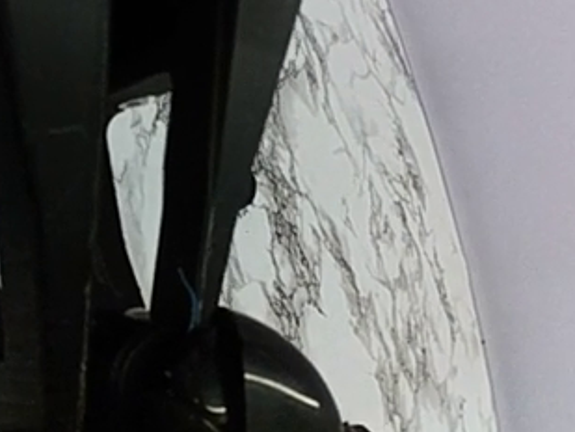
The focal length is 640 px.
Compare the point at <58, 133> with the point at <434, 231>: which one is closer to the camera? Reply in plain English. Of the two, the point at <58, 133> and the point at <434, 231>, the one nearest the camera is the point at <58, 133>.
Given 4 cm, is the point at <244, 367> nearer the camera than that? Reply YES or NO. NO
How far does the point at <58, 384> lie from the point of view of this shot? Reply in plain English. From the lens, the point at <58, 384> is about 7.8 cm away.
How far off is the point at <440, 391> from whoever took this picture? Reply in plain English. Judging by eye, the point at <440, 391> is 60.8 cm from the camera.
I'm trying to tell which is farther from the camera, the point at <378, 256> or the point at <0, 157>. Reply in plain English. Between the point at <0, 157> and the point at <378, 256>, the one that lies farther from the camera is the point at <378, 256>.
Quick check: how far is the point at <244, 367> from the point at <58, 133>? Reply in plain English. The segment joining the point at <244, 367> and the point at <58, 133> has a length of 4.2 cm.
